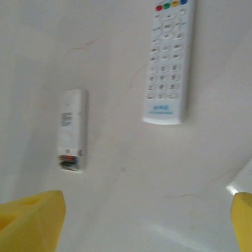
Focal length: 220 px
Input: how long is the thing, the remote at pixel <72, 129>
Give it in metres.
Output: 0.126
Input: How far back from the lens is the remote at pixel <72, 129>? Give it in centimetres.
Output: 33.3
